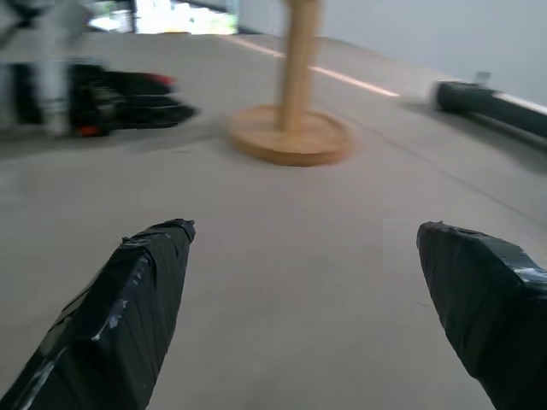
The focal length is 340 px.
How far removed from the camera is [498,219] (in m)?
0.256

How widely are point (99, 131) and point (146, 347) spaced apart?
0.278 meters

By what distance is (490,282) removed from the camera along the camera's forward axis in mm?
68

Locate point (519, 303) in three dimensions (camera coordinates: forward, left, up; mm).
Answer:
(61, -46, -18)

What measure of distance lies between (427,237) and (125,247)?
80 mm

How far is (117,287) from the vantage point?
0.202ft

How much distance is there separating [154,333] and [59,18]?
0.916 feet

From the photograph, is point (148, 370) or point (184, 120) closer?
point (148, 370)

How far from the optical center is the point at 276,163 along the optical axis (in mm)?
298

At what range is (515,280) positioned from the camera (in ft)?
0.205

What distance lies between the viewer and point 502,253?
70 millimetres

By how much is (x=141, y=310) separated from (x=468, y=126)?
1.612 ft

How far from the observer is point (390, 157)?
1.106 feet

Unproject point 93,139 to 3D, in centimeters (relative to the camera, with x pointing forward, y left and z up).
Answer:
(30.3, 15.9, 5.9)

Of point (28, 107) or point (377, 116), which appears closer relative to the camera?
point (28, 107)

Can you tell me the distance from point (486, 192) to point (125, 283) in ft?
1.034

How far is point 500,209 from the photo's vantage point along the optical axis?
0.881 feet

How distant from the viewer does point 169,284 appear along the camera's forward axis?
81 millimetres

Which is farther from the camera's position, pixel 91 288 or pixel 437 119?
pixel 437 119

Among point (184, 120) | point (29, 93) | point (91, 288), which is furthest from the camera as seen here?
point (184, 120)

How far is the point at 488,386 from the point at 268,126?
11.07 inches

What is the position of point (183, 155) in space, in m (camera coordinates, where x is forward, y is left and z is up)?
(0.301, 0.076, 0.044)

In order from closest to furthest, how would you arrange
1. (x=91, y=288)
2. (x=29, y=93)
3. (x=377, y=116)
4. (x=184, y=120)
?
(x=91, y=288)
(x=29, y=93)
(x=184, y=120)
(x=377, y=116)
